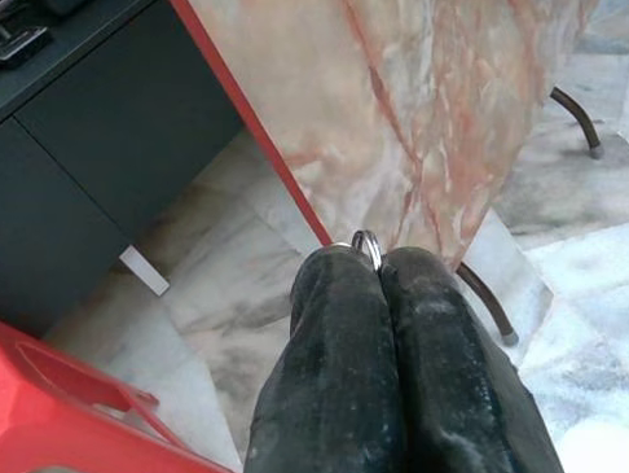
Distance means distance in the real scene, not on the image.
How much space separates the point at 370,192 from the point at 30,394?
437mm

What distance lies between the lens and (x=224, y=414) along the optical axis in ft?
3.210

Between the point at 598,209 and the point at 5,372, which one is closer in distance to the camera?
the point at 5,372

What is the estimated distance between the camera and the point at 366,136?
0.493 meters

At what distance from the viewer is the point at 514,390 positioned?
2.37 inches

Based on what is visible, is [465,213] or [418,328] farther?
[465,213]

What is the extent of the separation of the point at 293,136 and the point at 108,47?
64.1 centimetres

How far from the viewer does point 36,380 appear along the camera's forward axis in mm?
634

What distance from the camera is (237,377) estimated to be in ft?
3.358

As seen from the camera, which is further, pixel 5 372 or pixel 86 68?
pixel 86 68

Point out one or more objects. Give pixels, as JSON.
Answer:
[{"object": "thin metal key ring", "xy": [366, 244]}]

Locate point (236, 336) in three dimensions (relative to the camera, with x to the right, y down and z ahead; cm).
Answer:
(-16.3, 20.5, 109.2)

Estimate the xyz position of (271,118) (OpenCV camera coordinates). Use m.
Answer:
(-0.033, -0.088, 0.395)

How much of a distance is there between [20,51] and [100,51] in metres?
0.135

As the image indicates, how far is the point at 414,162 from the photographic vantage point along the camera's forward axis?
0.571 m

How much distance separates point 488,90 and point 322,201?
1.137 feet

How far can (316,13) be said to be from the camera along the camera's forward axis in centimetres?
41.3

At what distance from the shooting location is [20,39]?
3.053 feet
